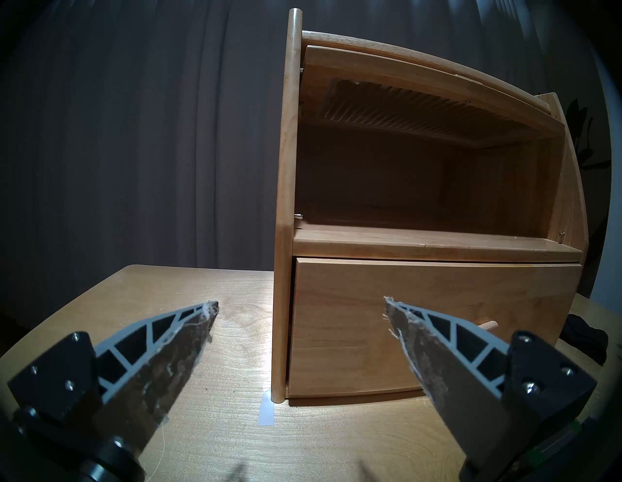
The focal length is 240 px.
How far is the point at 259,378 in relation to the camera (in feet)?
0.836

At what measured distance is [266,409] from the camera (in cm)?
21.5

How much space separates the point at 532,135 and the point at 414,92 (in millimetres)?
225

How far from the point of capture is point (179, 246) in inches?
38.15

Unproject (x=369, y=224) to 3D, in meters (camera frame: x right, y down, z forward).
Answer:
(0.075, -0.018, 0.283)

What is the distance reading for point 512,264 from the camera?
20.8 centimetres

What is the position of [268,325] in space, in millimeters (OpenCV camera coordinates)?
(-60, 131, 356)

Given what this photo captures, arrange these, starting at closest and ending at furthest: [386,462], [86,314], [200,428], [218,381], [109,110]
1. [386,462]
2. [200,428]
3. [218,381]
4. [86,314]
5. [109,110]

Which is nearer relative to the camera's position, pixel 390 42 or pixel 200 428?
pixel 200 428

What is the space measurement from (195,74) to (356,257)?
1.052 metres

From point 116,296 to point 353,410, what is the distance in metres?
0.437

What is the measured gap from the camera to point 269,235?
1.007 m

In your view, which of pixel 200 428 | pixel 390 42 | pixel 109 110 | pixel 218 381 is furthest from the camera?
pixel 390 42

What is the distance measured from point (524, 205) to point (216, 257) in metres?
1.009

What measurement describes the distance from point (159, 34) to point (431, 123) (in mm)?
1141

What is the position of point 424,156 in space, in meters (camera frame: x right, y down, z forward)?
(0.281, -0.199, 0.541)

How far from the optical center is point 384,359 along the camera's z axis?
21.5 centimetres

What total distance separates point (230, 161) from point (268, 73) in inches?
15.34

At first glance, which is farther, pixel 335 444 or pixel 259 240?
pixel 259 240

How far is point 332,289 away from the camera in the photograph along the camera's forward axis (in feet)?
0.622

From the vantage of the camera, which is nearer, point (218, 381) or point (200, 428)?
point (200, 428)

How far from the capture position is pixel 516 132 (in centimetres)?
29.6

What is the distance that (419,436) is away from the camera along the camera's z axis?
0.187 m
